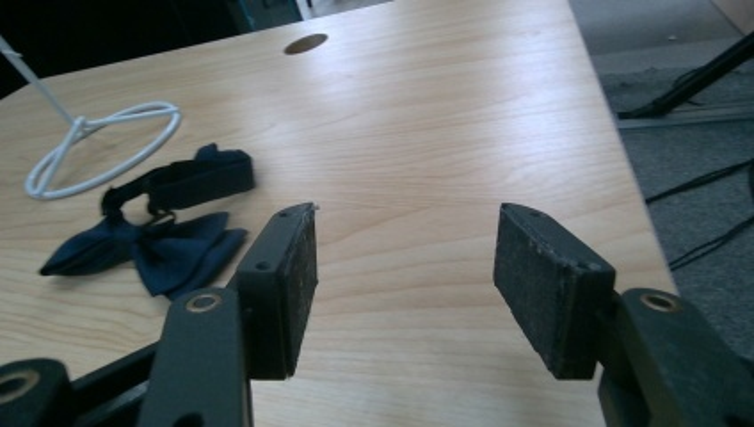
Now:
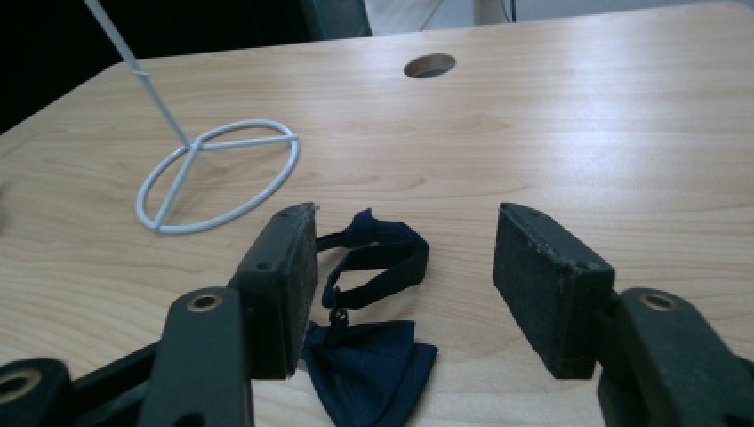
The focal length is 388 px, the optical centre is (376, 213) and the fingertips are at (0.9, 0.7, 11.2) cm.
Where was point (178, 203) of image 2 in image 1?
[66, 176]
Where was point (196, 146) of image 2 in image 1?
[79, 123]
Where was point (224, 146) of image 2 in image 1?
[108, 122]
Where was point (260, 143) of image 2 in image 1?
[142, 117]
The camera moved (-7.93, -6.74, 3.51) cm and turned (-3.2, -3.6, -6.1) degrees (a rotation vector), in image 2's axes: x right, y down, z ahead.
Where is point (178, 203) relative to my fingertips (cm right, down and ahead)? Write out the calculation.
Match in image 1: (66, 176)
Lens distortion: small
Without the rotation = (66, 176) rotated by (3.2, 3.6, 6.1) degrees = (108, 126)
Parallax in y = 126 − 203 = -77 px
Pixels from centre = 126 − 213 = -87 px
Depth = (focal length × move down − pixels from centre × move ahead) ÷ parallax = (388 × (-6.74) − (-87) × 3.51) ÷ (-77) = (-2615.12 − (-305.37)) ÷ (-77) = -2309.75 ÷ (-77) = 30.0 cm
Right of the camera = (x − centre x) × depth ÷ focal length = (178 − 376) × 30.0 ÷ 388 = -15.3 cm
Down from the camera = (y − centre y) × depth ÷ focal length = (203 − 213) × 30.0 ÷ 388 = -0.8 cm
Offset = (right, down, depth) − fingertips = (-15.3, -0.8, 30.0) − (0.9, 0.7, 11.2) = (-16.2, -1.5, 18.8) cm
Would closing now pinch that exact spot? no
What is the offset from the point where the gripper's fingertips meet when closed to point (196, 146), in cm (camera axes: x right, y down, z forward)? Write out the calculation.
Match in image 1: (79, 123)
Lens distortion: small
Without the rotation = (79, 123) rotated by (3.2, 3.6, 6.1) degrees = (123, 75)
Parallax in x = 123 − 196 = -73 px
Pixels from centre = 123 − 376 = -253 px
Depth = (focal length × move right − pixels from centre × move ahead) ÷ parallax = (388 × (-7.93) − (-253) × 3.51) ÷ (-73) = (-3076.84 − (-888.03)) ÷ (-73) = -2188.81 ÷ (-73) = 30.0 cm
Right of the camera = (x − centre x) × depth ÷ focal length = (196 − 376) × 30.0 ÷ 388 = -13.9 cm
Down from the camera = (y − centre y) × depth ÷ focal length = (146 − 213) × 30.0 ÷ 388 = -5.2 cm
Offset = (right, down, depth) − fingertips = (-13.9, -5.2, 30.0) − (0.9, 0.7, 11.2) = (-14.8, -5.9, 18.8) cm
Would closing now pinch that exact spot? no
